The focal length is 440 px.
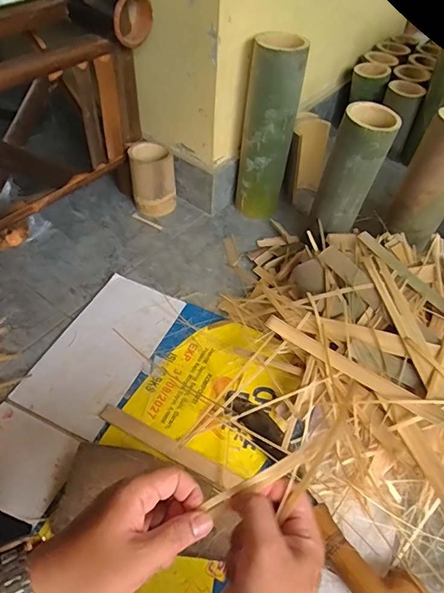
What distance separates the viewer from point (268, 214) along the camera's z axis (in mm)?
938

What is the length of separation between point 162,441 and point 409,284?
430mm

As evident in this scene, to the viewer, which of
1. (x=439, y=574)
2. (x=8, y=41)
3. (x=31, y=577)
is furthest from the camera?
(x=8, y=41)

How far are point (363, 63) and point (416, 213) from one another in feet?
1.834

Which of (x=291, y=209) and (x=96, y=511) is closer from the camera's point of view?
(x=96, y=511)

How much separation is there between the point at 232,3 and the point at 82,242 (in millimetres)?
480

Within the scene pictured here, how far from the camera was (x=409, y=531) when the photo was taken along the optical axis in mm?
531

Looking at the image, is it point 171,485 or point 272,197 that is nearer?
point 171,485

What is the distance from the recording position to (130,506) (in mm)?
328

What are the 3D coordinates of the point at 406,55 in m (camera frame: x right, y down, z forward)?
(0.483, -0.630, 1.148)

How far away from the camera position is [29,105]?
2.208ft

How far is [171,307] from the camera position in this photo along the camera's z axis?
0.747 metres

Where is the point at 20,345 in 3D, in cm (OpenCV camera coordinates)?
(-31.7, 7.8, 69.3)

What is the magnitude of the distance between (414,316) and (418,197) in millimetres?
228

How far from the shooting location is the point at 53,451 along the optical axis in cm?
57.7

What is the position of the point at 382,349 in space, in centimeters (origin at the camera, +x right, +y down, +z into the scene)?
(22.7, 7.5, 62.1)

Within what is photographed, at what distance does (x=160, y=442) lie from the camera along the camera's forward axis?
598mm

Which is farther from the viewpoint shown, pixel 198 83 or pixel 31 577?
pixel 198 83

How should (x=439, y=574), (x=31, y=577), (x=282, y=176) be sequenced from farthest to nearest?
(x=282, y=176) → (x=439, y=574) → (x=31, y=577)

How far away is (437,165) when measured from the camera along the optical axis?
0.698 metres

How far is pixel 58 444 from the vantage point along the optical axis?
58.4cm

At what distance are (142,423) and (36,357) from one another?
7.80 inches

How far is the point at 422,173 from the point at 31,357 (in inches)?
27.13
